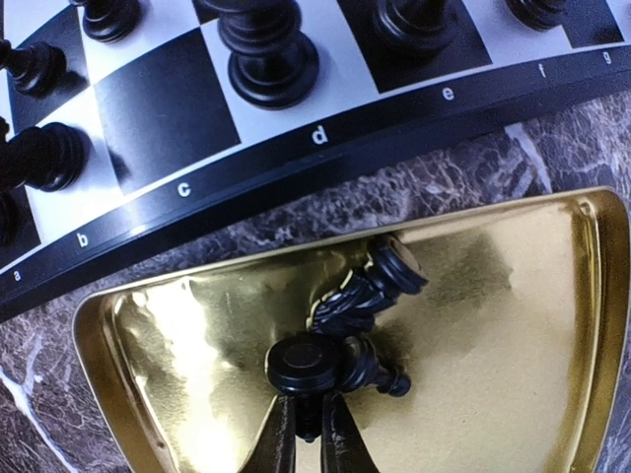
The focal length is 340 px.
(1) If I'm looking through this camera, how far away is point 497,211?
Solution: 83 millimeters
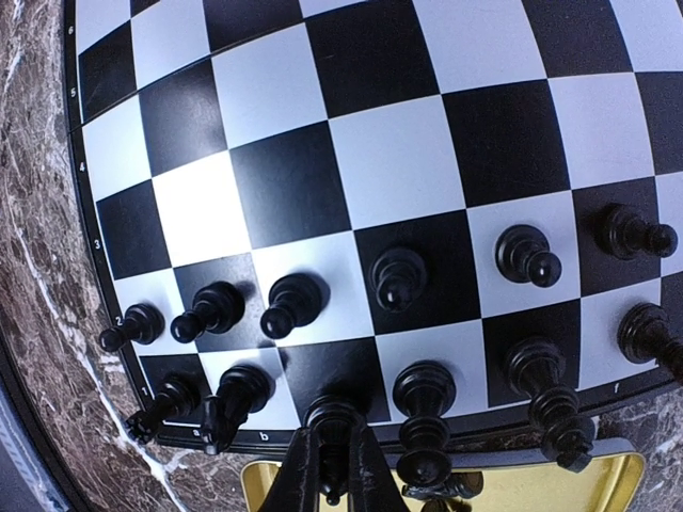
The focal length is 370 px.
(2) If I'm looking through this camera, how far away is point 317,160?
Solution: 99 millimeters
